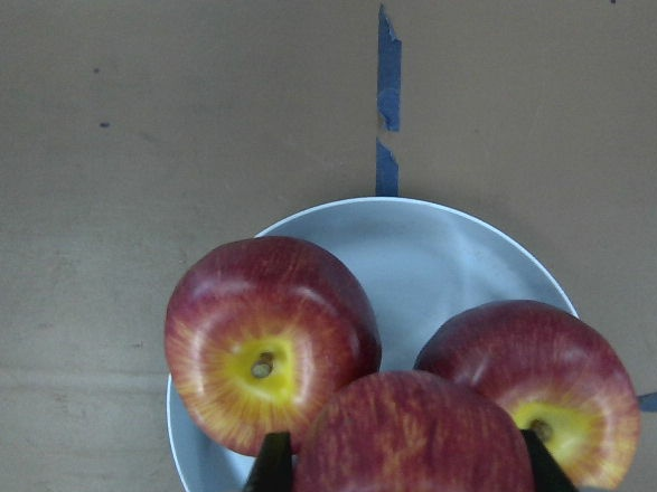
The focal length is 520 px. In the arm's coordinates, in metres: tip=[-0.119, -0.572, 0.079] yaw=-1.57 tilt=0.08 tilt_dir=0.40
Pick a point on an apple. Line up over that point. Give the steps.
Apple: pixel (409, 437)
Where the gripper would land: (393, 391)
Offset right in the image ≈ 0.002 m
Offset up in the image ≈ 0.020 m (measured in the arm's xy plane; from this camera angle, the point appears below the landing spot)
Image right, in the arm's axes = (cos(yaw), sin(yaw)) = (cos(-1.57), sin(-1.57)) = (0.001, -1.000)
Image up, in the arm's axes = (-sin(yaw), cos(yaw)) = (1.000, 0.001)
Move = offset right · image right + offset up · image up = 0.002 · (0.001, -1.000) + 0.020 · (1.000, 0.001) = (0.020, -0.002) m
Goal = tip + move = (-0.119, -0.572) + (0.020, -0.002) = (-0.099, -0.574) m
Length of the move = √(0.020² + (-0.002)²) = 0.02010 m
Lined up before moving (within 0.02 m)? 0.02010 ≥ 0.02, so no
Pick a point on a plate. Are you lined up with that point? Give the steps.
Plate: pixel (437, 263)
Where the gripper would land: (393, 391)
Offset right in the image ≈ 0.020 m
Offset up in the image ≈ 0.059 m
Image right, in the arm's axes = (cos(yaw), sin(yaw)) = (cos(-1.57), sin(-1.57)) = (0.001, -1.000)
Image up, in the arm's axes = (-sin(yaw), cos(yaw)) = (1.000, 0.001)
Move = offset right · image right + offset up · image up = 0.020 · (0.001, -1.000) + 0.059 · (1.000, 0.001) = (0.059, -0.020) m
Goal = tip + move = (-0.119, -0.572) + (0.059, -0.020) = (-0.060, -0.592) m
Length of the move = √(0.059² + (-0.020)²) = 0.062 m
Lined up (within 0.02 m)? 0.062 ≥ 0.02, so no
